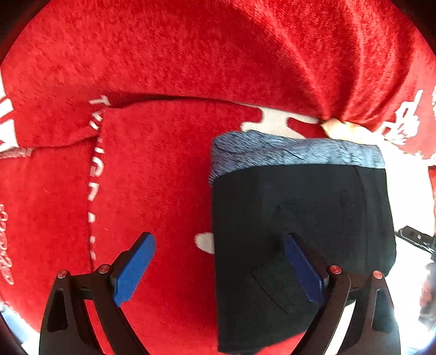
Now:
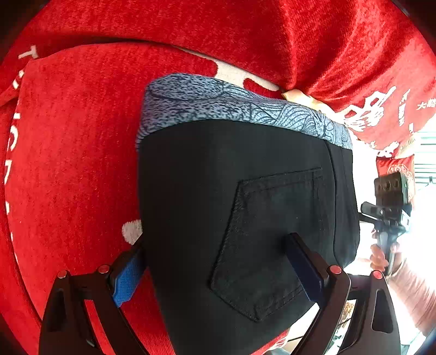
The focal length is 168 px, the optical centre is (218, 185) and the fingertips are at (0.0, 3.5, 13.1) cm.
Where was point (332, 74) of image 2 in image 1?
[358, 99]
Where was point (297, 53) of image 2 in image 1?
[323, 90]
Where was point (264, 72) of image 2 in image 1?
[301, 110]
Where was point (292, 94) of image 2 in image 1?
[329, 124]
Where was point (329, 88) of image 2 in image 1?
[360, 112]
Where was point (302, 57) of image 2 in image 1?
[329, 92]
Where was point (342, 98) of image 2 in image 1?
[374, 118]
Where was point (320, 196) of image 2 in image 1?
[348, 215]
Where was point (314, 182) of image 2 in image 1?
[342, 203]
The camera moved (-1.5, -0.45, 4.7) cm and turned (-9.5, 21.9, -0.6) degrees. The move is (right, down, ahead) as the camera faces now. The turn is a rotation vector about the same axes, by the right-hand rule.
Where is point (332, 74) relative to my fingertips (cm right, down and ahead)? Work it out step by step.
In image 1: (358, 99)
Lens distortion: too large to triangulate
Estimated depth ≈ 14.5 cm
Right of the camera ≈ 14.7 cm
Down from the camera ≈ -14.4 cm
From the fingertips = (right, down, depth) - fingertips = (14.7, -14.4, 14.5) - (0.0, 3.5, 13.1) = (14.7, -17.9, 1.4) cm
Is that point where the fingertips would close? no
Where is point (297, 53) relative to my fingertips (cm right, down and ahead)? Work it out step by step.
In image 1: (323, 90)
Lens distortion: too large to triangulate
Estimated depth ≈ 11.9 cm
Right of the camera ≈ 8.2 cm
Down from the camera ≈ -13.6 cm
From the fingertips = (right, down, depth) - fingertips = (8.2, -13.6, 11.9) - (0.0, 3.5, 13.1) = (8.2, -17.1, -1.2) cm
Is that point where the fingertips would close? no
